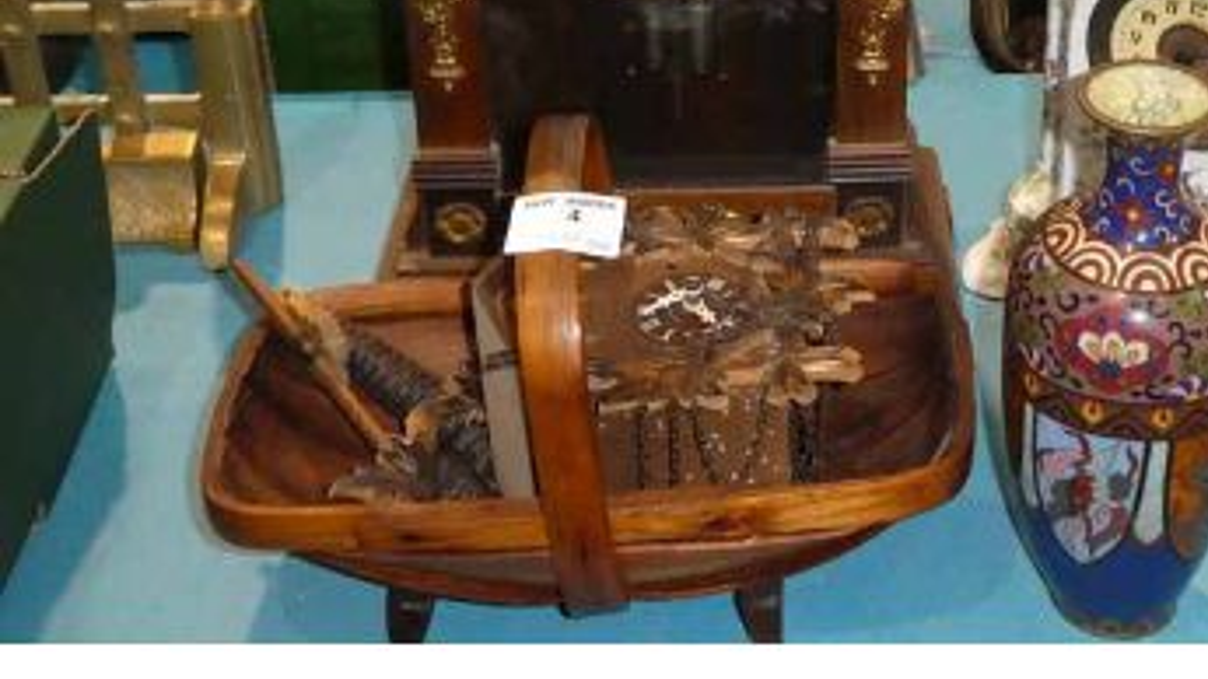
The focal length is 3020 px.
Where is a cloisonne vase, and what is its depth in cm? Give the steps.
Location: (1129, 362)
Opposite edges: (1108, 628), (1150, 68)
Apparent size = √((1150 − 1108)² + (628 − 68)²) = 562 px
Real size ≈ 26.0 cm
Depth = focal length × real size ÷ apparent size = 3020 × 26.0 ÷ 562 = 139.7 cm
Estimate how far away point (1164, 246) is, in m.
1.390
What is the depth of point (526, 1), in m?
1.620
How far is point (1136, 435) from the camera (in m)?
1.397
